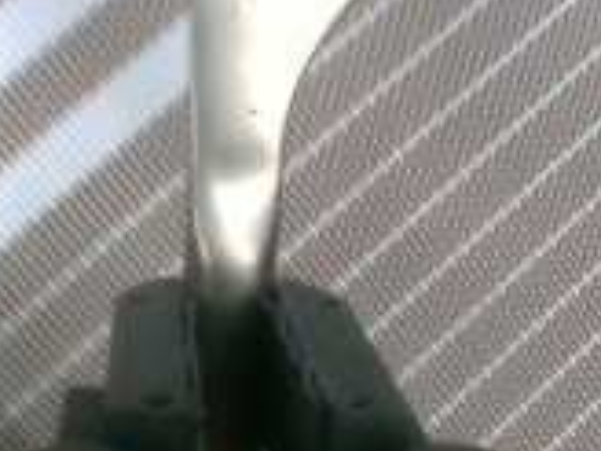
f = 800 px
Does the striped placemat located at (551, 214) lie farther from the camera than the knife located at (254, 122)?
Yes
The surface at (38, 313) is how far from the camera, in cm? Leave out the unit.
14.7
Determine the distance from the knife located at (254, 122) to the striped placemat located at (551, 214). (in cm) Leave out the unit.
12.6
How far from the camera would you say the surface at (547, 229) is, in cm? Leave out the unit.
19.1
